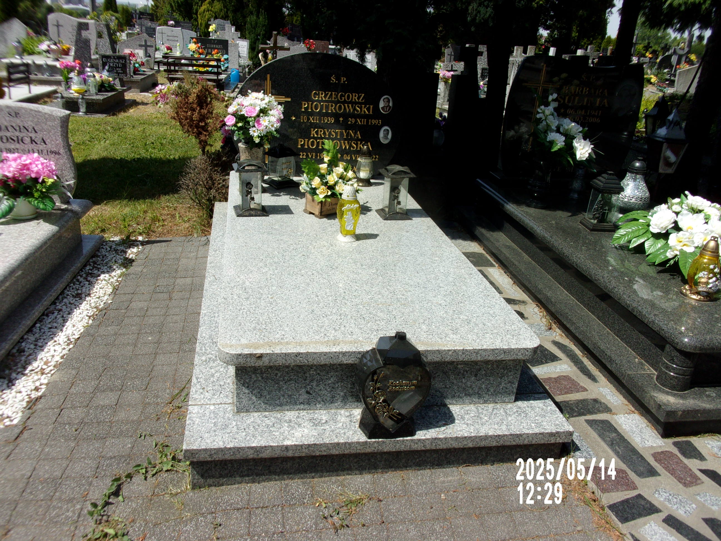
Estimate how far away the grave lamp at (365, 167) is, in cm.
394.3
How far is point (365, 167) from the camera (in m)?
3.884
